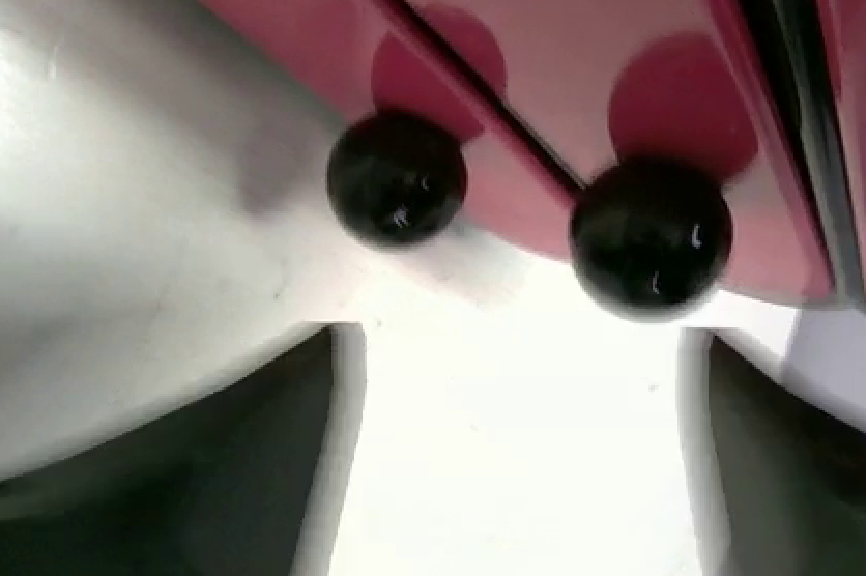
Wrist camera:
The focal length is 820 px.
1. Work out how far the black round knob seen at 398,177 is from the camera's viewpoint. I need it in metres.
Roughly 0.17 m from the viewpoint.
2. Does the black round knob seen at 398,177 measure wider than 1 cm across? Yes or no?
Yes.
